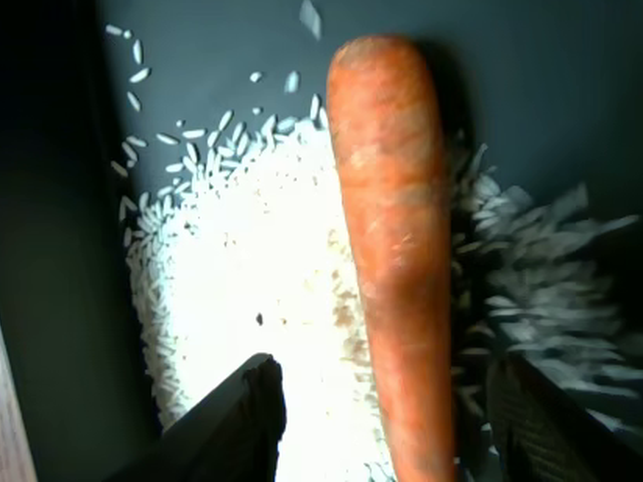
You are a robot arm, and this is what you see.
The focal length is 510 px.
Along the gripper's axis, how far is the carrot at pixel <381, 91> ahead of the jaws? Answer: approximately 56mm
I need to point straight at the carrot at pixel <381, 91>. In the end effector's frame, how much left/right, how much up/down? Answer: right: 1mm / up: 41mm
